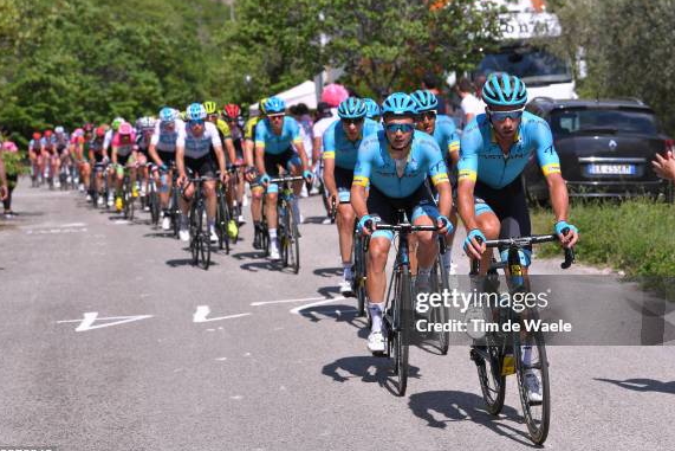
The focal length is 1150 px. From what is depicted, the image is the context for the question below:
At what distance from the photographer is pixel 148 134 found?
21.7 metres

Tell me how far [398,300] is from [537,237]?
1.48 m

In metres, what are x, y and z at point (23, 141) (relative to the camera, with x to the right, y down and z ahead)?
(-18.28, -4.88, 66.76)

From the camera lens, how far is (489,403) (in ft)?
23.0

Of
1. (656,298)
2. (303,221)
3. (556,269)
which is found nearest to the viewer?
(656,298)

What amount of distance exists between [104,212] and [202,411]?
69.6ft

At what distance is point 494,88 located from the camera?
6777 millimetres

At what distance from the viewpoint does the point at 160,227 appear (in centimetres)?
2233

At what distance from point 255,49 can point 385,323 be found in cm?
6541

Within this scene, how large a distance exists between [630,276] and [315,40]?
20.9 meters

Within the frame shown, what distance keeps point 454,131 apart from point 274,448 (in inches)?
227

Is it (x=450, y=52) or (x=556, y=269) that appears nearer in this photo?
(x=556, y=269)

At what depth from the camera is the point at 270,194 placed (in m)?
14.6

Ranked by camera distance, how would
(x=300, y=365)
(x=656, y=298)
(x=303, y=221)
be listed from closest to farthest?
(x=300, y=365) < (x=656, y=298) < (x=303, y=221)

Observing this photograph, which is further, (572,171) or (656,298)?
(572,171)

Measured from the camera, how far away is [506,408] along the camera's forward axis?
23.6 ft

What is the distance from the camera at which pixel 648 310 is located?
1065 centimetres

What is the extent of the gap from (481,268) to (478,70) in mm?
21562

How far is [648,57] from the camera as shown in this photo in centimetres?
2325

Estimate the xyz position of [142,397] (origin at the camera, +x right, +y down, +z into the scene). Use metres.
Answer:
(-1.32, 1.16, 7.78)

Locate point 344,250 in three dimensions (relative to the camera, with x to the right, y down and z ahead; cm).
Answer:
(7, 24, 1126)

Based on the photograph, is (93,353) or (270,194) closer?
(93,353)

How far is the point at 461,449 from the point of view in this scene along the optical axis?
20.5 feet
